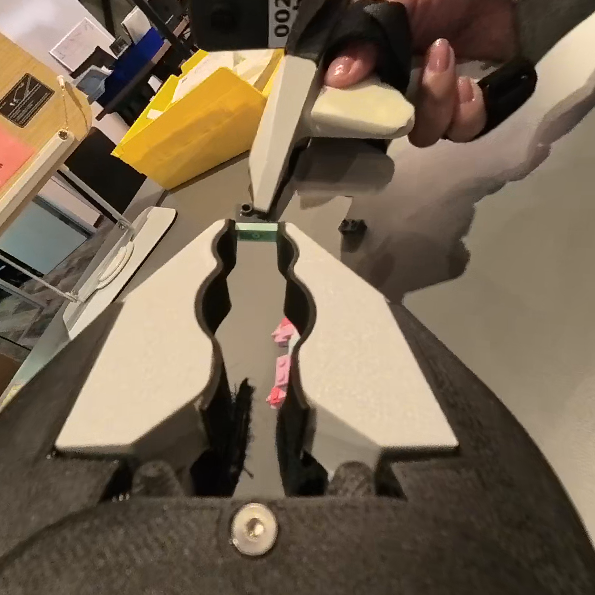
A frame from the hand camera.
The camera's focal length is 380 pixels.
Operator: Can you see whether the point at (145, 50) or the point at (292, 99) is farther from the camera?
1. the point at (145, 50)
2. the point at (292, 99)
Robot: 1
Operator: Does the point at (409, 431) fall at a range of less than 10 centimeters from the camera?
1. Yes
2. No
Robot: 1
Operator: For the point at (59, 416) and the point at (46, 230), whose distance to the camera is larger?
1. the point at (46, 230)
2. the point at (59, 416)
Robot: 1
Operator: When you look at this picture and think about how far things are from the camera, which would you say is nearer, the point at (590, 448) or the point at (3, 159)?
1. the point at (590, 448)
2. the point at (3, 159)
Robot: 1
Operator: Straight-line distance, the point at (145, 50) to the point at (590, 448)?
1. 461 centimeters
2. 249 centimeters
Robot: 2
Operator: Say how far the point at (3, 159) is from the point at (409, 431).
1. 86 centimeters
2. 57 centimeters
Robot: 2
